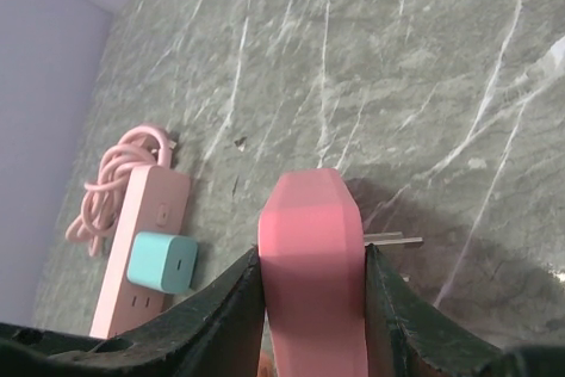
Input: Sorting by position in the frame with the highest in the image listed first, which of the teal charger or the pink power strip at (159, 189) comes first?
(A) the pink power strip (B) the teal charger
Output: (A)
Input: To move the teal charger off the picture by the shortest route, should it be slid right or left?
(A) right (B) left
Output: (B)
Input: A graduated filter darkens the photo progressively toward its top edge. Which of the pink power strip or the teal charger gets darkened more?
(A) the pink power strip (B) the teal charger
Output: (A)
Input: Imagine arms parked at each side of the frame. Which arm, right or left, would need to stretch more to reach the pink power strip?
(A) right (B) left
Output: (A)
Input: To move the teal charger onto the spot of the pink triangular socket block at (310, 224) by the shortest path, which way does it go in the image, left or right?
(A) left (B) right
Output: (B)
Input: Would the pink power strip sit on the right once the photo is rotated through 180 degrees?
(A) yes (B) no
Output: (A)
